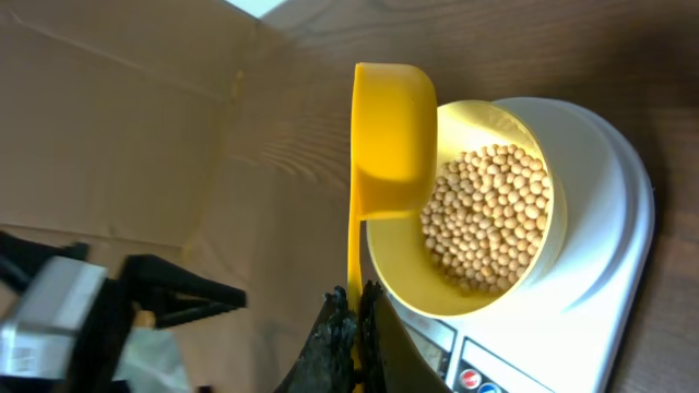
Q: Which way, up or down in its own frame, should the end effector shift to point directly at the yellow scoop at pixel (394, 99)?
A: Up.
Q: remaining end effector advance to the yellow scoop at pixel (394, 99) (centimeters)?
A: 4.5 cm.
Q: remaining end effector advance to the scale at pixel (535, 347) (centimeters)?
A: 7.1 cm.
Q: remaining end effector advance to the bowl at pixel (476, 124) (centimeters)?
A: 12.8 cm.
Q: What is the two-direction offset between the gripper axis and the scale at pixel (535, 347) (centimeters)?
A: Right by 10.5 cm, down by 8.8 cm.
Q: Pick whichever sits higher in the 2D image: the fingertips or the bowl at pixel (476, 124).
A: The bowl at pixel (476, 124).
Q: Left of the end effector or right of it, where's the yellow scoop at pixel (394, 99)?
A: Right.
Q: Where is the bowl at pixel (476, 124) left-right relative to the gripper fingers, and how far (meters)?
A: Right by 0.073 m.
